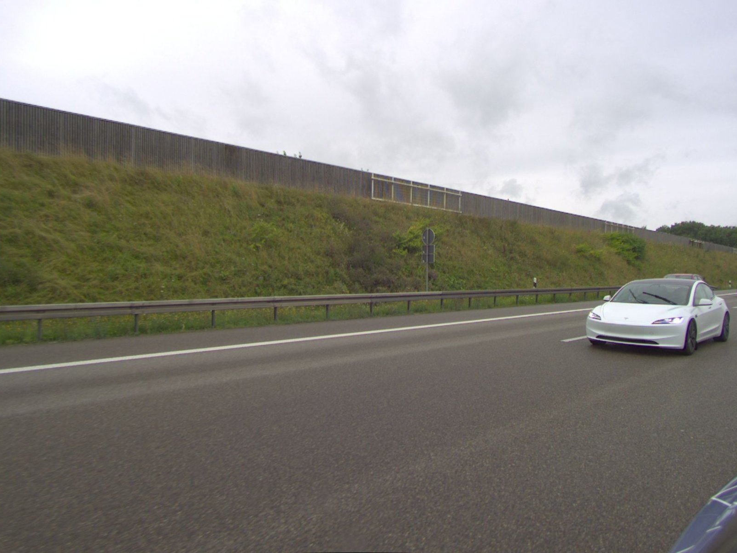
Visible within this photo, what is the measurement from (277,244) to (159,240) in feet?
17.4

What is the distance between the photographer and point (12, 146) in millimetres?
19112

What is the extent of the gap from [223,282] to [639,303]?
1362cm

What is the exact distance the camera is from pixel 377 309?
17.5 metres

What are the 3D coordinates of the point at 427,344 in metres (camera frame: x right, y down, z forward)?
(1.24, 1.35, 9.62)

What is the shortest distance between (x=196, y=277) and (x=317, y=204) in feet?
37.7

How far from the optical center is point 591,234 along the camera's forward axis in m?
52.4

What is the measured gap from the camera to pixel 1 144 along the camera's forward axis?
18003mm

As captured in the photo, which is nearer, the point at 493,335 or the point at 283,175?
the point at 493,335

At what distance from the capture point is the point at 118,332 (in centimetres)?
1142

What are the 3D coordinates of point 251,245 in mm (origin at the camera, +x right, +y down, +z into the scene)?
(-5137, -1305, 19912)

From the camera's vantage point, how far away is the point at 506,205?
44865 millimetres

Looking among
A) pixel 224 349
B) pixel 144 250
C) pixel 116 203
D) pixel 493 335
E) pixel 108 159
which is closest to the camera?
pixel 224 349

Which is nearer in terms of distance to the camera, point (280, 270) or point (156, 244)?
point (156, 244)

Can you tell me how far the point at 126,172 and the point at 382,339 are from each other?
1642 cm

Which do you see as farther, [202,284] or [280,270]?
[280,270]

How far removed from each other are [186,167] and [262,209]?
14.5 ft

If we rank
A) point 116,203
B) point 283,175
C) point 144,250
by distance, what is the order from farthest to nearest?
point 283,175, point 116,203, point 144,250

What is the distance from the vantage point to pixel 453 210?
120 feet

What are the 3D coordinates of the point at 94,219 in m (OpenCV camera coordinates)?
(-10.12, -2.02, 16.63)

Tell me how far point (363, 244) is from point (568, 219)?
38393 mm

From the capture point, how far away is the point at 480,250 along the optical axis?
31.6 m

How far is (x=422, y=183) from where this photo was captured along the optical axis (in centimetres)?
3663
